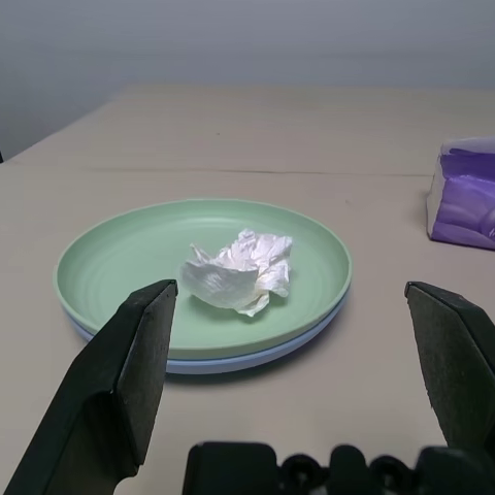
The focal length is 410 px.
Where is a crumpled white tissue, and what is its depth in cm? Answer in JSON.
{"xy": [236, 271], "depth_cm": 22.4}
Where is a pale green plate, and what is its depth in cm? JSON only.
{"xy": [139, 259], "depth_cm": 29.7}
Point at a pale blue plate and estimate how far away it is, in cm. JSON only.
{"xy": [232, 360], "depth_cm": 20.3}
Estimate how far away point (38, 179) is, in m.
0.466
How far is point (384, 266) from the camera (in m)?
0.310
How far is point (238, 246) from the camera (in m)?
0.246
